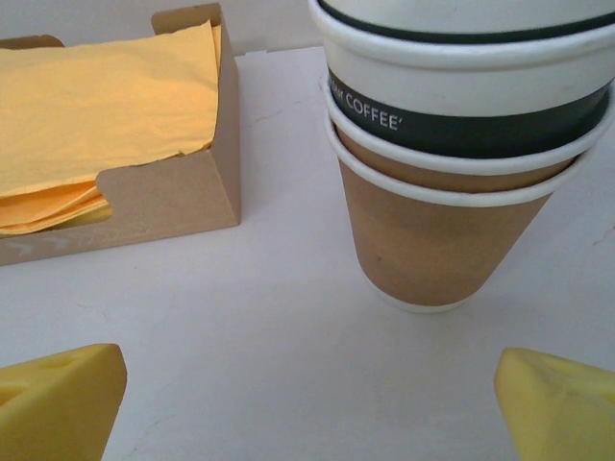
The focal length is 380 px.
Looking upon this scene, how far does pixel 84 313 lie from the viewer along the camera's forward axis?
0.652 feet

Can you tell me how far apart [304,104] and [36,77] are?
20.3cm

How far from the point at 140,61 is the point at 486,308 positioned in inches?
11.47

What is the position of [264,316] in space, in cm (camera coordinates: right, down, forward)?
(-2.0, 4.2, 18.7)

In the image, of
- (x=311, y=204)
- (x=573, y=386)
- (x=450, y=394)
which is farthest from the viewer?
(x=311, y=204)

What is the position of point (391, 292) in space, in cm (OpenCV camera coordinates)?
(3.9, 2.8, 17.0)

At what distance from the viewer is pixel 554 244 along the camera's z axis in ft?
0.645

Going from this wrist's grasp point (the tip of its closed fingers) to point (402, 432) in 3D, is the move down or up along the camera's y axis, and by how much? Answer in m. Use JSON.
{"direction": "down", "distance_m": 0.046}

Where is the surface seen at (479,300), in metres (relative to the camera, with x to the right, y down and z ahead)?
(0.083, 0.033, 0.181)

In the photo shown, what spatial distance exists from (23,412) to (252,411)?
0.355 feet

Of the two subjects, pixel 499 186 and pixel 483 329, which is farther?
pixel 483 329

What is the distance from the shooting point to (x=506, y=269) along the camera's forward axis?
19.0 cm

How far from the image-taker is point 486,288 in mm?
184

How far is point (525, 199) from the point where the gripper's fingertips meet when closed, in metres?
0.069

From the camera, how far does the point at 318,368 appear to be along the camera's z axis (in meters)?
0.168

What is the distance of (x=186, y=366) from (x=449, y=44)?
165 millimetres

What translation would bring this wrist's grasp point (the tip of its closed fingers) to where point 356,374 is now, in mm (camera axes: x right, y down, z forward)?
(21, 29, 70)

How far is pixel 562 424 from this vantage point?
7.1 cm

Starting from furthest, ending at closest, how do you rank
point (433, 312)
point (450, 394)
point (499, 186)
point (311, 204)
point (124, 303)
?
1. point (311, 204)
2. point (124, 303)
3. point (433, 312)
4. point (450, 394)
5. point (499, 186)

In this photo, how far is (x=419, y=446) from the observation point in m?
0.144

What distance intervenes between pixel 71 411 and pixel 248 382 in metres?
0.099

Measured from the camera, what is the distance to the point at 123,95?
0.862ft

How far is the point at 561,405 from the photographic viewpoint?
0.072m

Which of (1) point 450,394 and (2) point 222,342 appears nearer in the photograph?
(1) point 450,394

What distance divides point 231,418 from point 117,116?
203 millimetres

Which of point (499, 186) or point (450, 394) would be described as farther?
point (450, 394)

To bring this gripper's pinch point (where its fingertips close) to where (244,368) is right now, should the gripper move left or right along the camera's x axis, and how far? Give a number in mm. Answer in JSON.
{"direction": "left", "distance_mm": 29}
